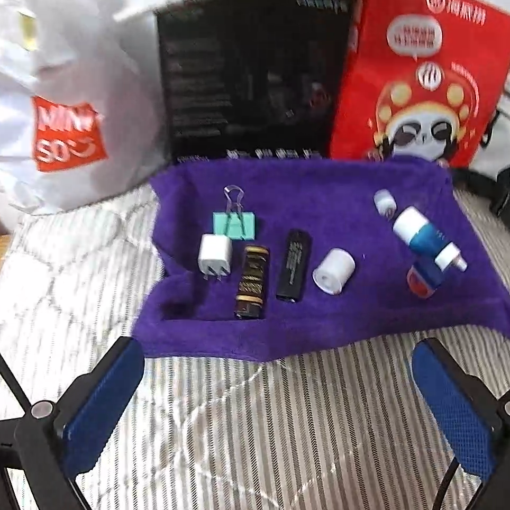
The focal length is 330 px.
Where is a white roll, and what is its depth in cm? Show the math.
Pixel: (335, 270)
Edge pixels: (321, 289), (346, 252)
Apparent span = √((346 - 321)² + (289 - 252)²) = 45 px
Actual span ≈ 4.1 cm
Depth = focal length × actual span / apparent span = 330 × 4.1 / 45 = 30.1 cm
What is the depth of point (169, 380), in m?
0.242
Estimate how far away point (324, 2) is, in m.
0.263
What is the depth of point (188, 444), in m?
0.210
